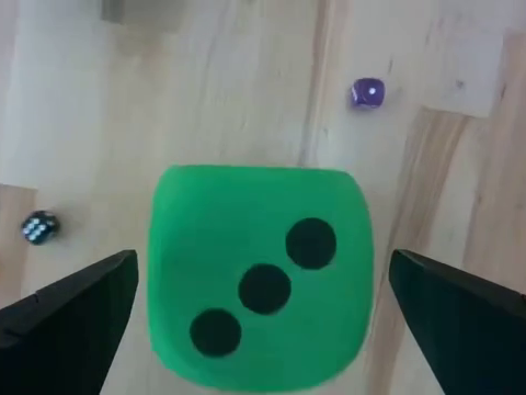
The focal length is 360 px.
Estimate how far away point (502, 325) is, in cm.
6.8
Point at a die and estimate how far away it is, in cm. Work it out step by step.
Location: (258, 273)
Opposite edges: (148, 276), (371, 282)
Span in the image = √((371 − 148)² + (282 − 276)²) = 223 px
Physical span ≈ 7.4 cm
Depth = focal length × physical span / span in the image = 360 × 7.4 / 223 = 11.9 cm
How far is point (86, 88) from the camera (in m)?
0.191
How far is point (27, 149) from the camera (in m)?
0.192
